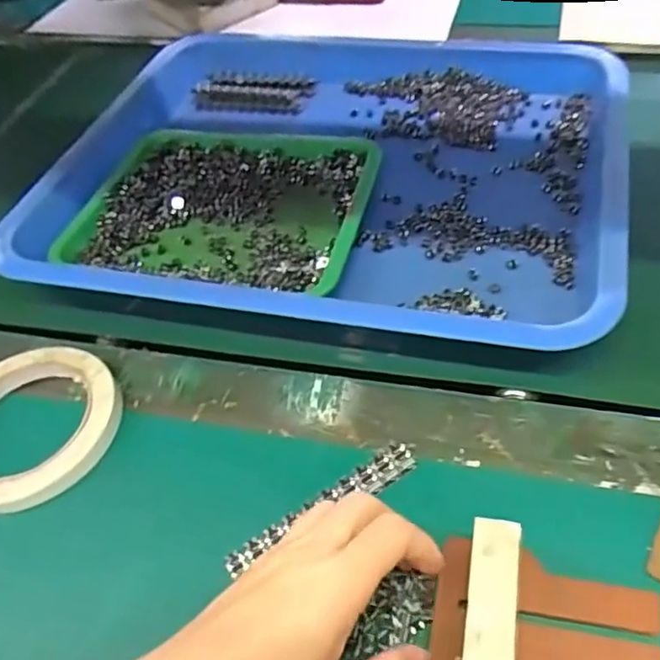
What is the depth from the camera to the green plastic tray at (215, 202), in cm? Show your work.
Edge pixels: (80, 210), (355, 240)
Real size across the view ≈ 21.1 cm
Size in pixels = √((355 − 80)² + (240 − 210)²) = 277 px
Focal length ≈ 600 px
Depth = focal length × real size / size in pixels = 600 × 21.1 / 277 = 45.7 cm
